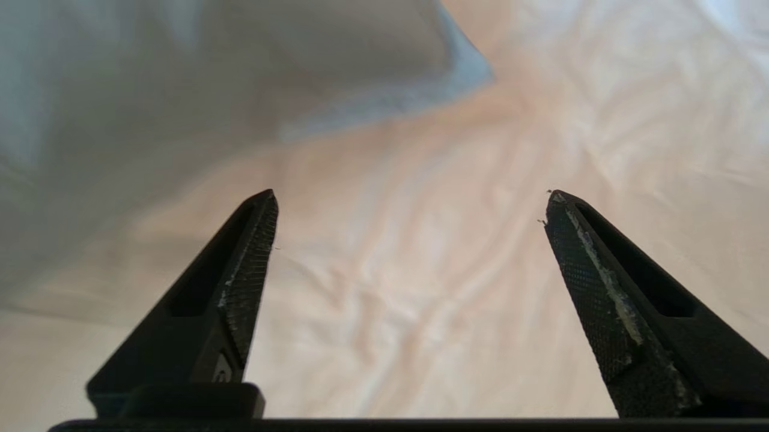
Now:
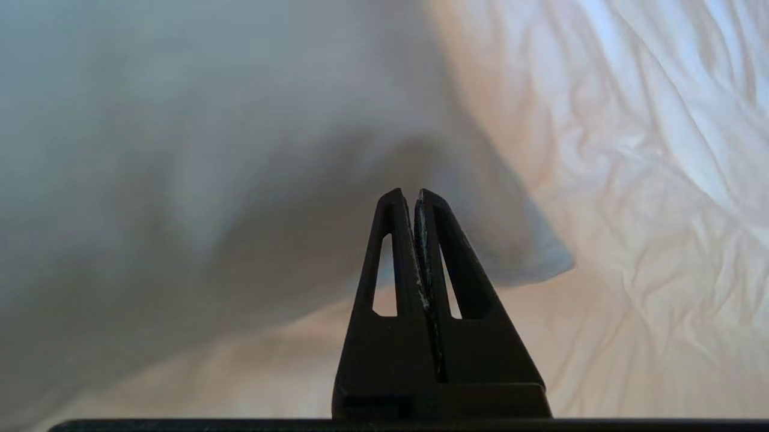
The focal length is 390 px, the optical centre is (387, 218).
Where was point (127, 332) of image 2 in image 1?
[29, 251]
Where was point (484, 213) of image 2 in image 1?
[414, 76]
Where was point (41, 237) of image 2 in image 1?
out of view
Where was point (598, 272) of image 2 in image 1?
[550, 131]
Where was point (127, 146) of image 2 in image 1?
out of view
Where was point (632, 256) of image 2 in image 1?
[593, 108]
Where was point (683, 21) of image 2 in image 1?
out of view
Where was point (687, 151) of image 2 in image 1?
out of view
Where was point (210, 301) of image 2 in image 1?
[109, 211]
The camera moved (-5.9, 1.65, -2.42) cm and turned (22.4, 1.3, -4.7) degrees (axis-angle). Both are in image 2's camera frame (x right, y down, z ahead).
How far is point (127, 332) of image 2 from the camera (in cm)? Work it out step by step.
In image 1: (29, 251)
Lens distortion: small
Without the rotation = (29, 251) rotated by (-22.4, -1.3, 4.7) degrees = (-35, 385)
Parallax in x = -35 − 127 = -162 px
Pixels from centre = -35 − 387 = -422 px
Depth = (focal length × move right − pixels from centre × move ahead) / parallax = (390 × (-5.9) − (-422) × (-2.42)) / (-162) = (-2301 − 1021.24) / (-162) = -3322.24 / (-162) = 20.5 cm
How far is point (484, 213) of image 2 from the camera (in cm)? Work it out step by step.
In image 1: (414, 76)
Lens distortion: small
Without the rotation = (414, 76) rotated by (-22.4, -1.3, 4.7) degrees = (408, 236)
Parallax in x = 408 − 484 = -76 px
Pixels from centre = 408 − 387 = 21 px
Depth = (focal length × move right − pixels from centre × move ahead) / parallax = (390 × (-5.9) − 21 × (-2.42)) / (-76) = (-2301 − (-50.82)) / (-76) = -2250.18 / (-76) = 29.6 cm
